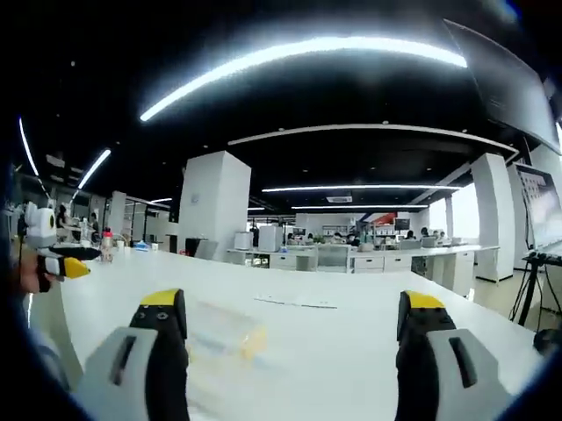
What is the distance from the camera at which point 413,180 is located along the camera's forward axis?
4449 millimetres

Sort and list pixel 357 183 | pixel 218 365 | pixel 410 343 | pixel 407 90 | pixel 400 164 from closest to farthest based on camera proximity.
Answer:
pixel 410 343
pixel 218 365
pixel 407 90
pixel 400 164
pixel 357 183

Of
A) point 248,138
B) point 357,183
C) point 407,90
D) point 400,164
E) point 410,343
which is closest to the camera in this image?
point 410,343

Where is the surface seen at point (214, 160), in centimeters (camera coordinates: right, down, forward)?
(-146.7, -104.1, 326.6)

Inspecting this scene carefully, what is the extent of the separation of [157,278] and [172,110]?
2.748 meters

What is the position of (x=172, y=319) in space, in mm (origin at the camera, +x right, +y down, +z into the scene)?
(-58, 52, 67)

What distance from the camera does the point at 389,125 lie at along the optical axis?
7.832 feet

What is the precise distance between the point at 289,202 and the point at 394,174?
131.55 inches

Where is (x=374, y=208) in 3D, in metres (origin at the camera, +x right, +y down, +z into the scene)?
(2.822, -0.220, 5.828)

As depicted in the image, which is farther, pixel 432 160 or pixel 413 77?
pixel 432 160

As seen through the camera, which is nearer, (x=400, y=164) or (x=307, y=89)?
(x=307, y=89)

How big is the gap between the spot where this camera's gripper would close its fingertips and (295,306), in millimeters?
457

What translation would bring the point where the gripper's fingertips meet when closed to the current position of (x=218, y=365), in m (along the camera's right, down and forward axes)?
(-0.121, 0.172, 0.067)

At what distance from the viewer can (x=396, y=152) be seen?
3.252 metres

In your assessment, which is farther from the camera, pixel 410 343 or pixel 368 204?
pixel 368 204

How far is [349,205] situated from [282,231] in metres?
3.383

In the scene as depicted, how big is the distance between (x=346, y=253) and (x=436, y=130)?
8.710ft

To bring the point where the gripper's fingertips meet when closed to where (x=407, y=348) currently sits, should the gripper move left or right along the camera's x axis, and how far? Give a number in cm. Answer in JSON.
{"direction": "right", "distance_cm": 3.8}

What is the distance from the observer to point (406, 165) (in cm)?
373.0

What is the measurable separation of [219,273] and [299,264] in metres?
1.718

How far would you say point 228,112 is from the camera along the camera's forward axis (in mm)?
2449

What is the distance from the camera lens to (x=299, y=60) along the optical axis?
1566mm

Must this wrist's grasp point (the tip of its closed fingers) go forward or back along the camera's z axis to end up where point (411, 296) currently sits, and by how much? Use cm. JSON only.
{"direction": "back", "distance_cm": 4.3}

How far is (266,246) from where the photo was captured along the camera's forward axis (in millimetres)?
2766

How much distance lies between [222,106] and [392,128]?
2686 millimetres

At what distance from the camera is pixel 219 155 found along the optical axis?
128.37 inches

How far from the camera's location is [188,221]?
3199 millimetres
